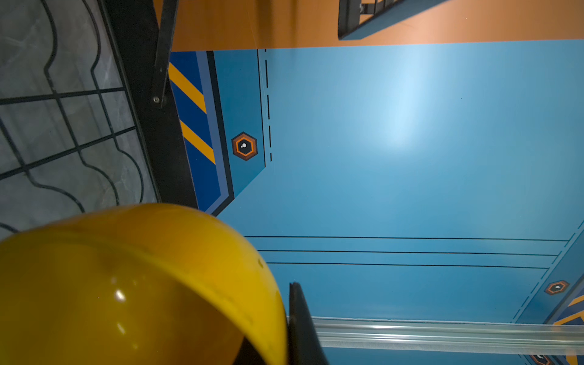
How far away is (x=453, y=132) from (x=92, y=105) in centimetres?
46.4

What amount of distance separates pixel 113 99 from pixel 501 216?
0.622 metres

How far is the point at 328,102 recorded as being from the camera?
319mm

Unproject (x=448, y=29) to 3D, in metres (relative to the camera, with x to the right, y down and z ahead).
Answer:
(0.215, -0.179, 0.268)

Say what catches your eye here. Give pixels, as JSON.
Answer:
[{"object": "plain yellow bowl", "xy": [126, 285]}]

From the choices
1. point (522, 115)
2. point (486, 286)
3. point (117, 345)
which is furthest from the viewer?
point (486, 286)

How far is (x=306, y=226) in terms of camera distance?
41.9cm

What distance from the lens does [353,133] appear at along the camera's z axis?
0.337 meters

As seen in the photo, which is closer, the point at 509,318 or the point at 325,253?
the point at 325,253

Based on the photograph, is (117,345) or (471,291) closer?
(117,345)

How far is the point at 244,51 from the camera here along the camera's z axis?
0.294 metres

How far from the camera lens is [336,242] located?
433mm

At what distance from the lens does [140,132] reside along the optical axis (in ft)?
0.720

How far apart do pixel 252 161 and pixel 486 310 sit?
2.160ft

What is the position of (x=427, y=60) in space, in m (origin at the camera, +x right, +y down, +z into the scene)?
(0.201, -0.153, 0.288)

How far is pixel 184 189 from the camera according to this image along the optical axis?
0.810ft

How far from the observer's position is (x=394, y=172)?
361 mm

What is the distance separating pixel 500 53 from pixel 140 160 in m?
0.480
